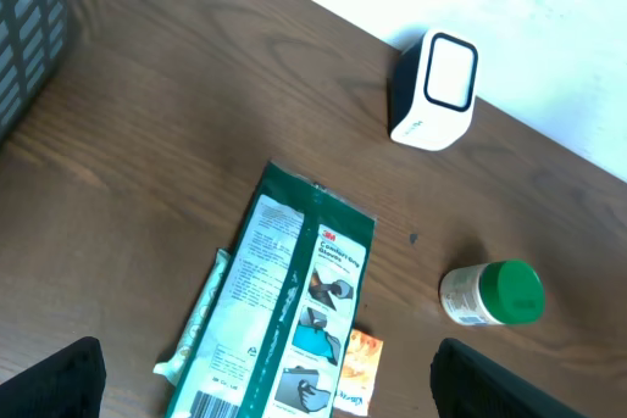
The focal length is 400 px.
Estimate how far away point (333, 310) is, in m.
0.381
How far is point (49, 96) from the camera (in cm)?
37.3
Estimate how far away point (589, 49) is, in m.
0.486
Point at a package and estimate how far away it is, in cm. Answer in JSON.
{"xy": [255, 390], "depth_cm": 32.5}
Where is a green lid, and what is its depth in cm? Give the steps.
Position in the image: (510, 284)
Endpoints: (512, 261), (512, 323)
Size in the image = 323 - 261 = 62 px
True size ~ 6.4 cm
Depth = focal length * true size / size in the image = 400 * 6.4 / 62 = 41.3 cm
